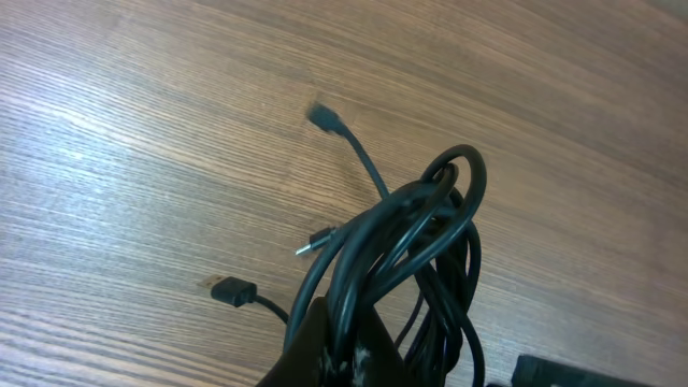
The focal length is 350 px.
Prompt: Depth reading at the spot at pixel [210, 119]? In centimetres, please.
Response: 27.2

Prompt: With the spot at pixel [70, 187] as zero, what's the depth of the spot at pixel [209, 43]? In centimetres, please.
Response: 4.6

Prompt: How far from the camera would you say the spot at pixel [81, 358] is? In centimetres, please.
Response: 22.0

Prompt: How far is the spot at pixel [528, 315] away from the spot at pixel [210, 119]? In centimetres, please.
Response: 31.4

Prompt: What is the distance between the camera and the spot at pixel [196, 302]? In centimetres, please.
Response: 24.2

